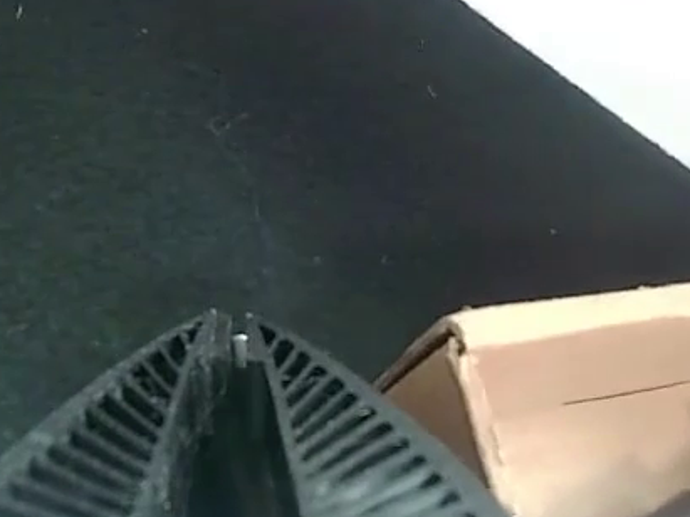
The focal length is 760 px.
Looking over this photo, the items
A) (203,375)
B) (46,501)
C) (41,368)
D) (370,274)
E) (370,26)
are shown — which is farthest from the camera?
(370,26)

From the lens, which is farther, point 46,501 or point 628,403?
point 628,403

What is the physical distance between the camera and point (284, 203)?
0.589 feet

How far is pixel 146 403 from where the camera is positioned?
102mm

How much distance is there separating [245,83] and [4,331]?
9.0 centimetres

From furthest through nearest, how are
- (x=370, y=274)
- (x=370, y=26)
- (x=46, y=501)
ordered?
1. (x=370, y=26)
2. (x=370, y=274)
3. (x=46, y=501)

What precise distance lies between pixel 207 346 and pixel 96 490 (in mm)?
35

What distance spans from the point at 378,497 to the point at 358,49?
0.519ft

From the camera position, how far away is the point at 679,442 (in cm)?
18.6

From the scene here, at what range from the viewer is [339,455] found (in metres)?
0.10

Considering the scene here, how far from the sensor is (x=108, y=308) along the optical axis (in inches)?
5.94

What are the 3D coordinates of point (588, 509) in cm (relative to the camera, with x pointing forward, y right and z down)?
(16.7, 4.9, 5.1)

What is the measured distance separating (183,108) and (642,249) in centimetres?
13.4

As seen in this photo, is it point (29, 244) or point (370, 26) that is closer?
point (29, 244)

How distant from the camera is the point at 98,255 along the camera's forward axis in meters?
0.15

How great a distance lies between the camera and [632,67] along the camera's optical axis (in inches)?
10.37

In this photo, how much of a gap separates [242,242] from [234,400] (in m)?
0.05

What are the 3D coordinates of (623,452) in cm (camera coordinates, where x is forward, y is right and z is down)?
(17.8, 6.0, 4.2)

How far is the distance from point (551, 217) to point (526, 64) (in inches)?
2.46

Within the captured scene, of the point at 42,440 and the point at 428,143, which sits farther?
the point at 428,143

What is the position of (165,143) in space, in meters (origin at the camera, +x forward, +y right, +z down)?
(0.175, -0.042, -0.027)

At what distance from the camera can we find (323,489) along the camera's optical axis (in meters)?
0.09

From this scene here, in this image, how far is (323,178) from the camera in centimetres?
18.8
